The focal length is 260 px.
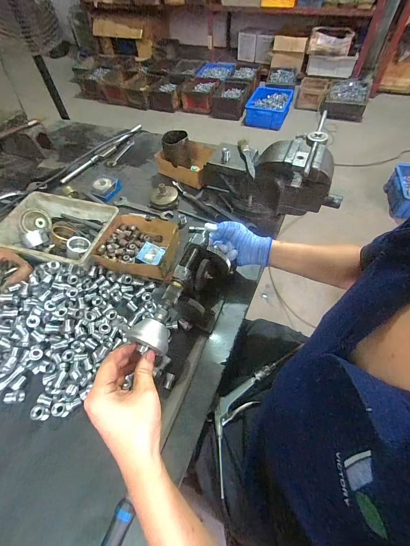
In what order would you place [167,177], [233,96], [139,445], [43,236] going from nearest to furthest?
[139,445], [43,236], [167,177], [233,96]

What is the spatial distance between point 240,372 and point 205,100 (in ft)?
7.84

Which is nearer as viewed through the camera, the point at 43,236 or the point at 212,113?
the point at 43,236

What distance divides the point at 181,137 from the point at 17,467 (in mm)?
795

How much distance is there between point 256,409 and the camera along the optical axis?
0.51 meters

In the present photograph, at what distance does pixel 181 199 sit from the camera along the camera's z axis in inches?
27.78

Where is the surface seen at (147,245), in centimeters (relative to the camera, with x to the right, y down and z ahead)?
(-12.8, -6.2, 57.6)

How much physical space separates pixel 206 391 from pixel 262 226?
411 mm

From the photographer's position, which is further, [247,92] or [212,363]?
[247,92]

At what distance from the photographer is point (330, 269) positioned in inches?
18.84

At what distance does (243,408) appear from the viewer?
0.52 m

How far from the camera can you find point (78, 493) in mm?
360

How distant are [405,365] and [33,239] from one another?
670 millimetres

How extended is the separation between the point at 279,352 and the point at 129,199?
0.56m

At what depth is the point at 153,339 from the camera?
0.30 meters

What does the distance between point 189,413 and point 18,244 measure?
1.683 ft

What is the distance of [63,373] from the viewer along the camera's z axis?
0.43m

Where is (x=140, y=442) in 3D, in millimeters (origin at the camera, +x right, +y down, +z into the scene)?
(-60, 160, 242)

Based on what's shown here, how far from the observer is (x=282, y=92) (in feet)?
7.36

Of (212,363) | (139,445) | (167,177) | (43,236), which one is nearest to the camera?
(139,445)

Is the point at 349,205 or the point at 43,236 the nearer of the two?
the point at 43,236

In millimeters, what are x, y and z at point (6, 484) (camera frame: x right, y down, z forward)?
(-286, 305, 371)

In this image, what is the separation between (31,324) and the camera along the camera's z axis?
1.537 feet
